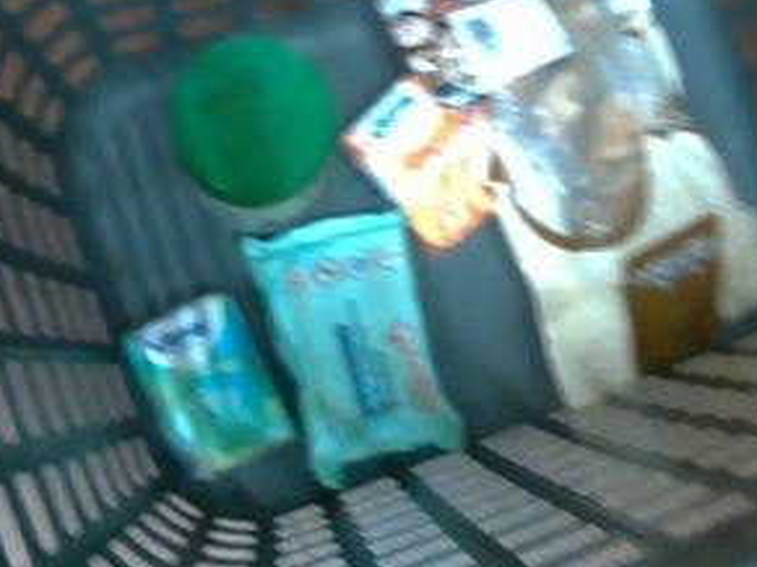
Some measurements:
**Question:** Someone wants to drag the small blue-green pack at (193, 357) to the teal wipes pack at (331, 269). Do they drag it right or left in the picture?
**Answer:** right

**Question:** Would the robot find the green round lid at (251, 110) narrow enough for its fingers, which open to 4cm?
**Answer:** no

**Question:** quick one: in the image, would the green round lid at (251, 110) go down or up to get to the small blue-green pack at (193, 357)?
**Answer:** down

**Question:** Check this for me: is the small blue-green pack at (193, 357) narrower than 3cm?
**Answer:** no

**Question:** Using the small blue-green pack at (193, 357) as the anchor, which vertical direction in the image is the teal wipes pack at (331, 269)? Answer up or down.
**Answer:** up

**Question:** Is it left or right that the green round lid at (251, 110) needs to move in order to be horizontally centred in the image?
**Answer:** right

